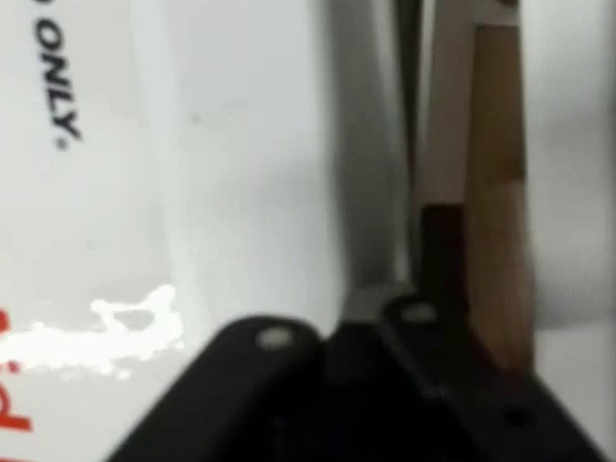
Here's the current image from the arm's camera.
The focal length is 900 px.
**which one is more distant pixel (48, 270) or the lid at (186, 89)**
pixel (48, 270)

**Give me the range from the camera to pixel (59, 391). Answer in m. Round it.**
Around 0.17 m.

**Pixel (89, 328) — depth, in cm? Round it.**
Depth: 16 cm.

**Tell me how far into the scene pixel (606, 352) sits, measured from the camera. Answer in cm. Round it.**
It's about 13 cm away.

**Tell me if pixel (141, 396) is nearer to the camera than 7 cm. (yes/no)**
no

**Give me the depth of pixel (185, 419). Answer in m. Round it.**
Close to 0.10 m.

